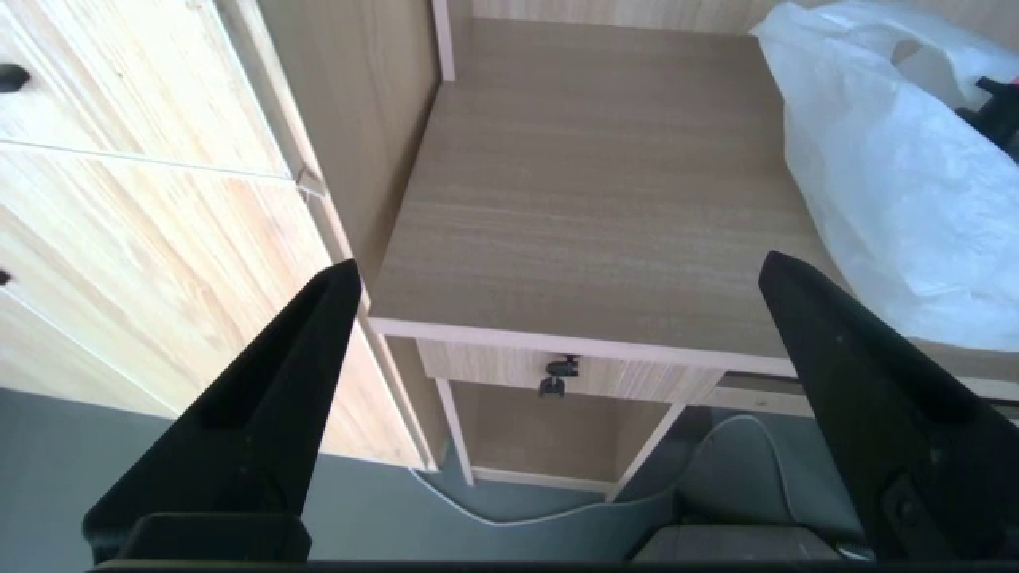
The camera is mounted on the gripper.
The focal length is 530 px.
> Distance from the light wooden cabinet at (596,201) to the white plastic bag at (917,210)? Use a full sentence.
From the white plastic bag at (917,210) to the light wooden cabinet at (596,201) it is 9.9 inches.
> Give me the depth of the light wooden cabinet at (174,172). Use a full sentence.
From where the picture was taken, the light wooden cabinet at (174,172) is about 15.0 inches away.
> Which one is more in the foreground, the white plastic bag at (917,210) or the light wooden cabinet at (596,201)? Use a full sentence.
The white plastic bag at (917,210) and the light wooden cabinet at (596,201) differ in depth, and the closer of them is the white plastic bag.
